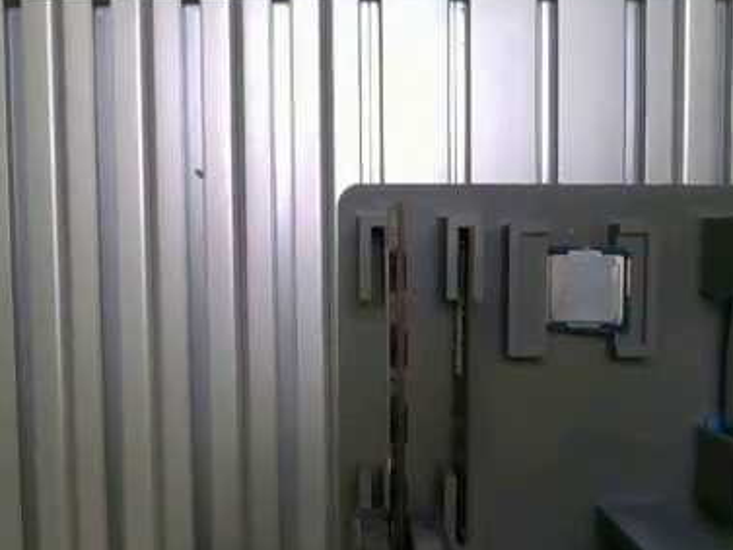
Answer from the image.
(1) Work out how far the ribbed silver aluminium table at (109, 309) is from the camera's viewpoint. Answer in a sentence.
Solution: From where the picture was taken, the ribbed silver aluminium table at (109, 309) is about 13.5 inches away.
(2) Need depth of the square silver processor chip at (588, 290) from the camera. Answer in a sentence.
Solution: Relative to the camera, the square silver processor chip at (588, 290) sits at a depth of 13.1 inches.
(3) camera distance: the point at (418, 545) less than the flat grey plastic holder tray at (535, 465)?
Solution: yes
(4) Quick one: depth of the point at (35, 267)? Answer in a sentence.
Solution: The point at (35, 267) is at a depth of 13.4 inches.
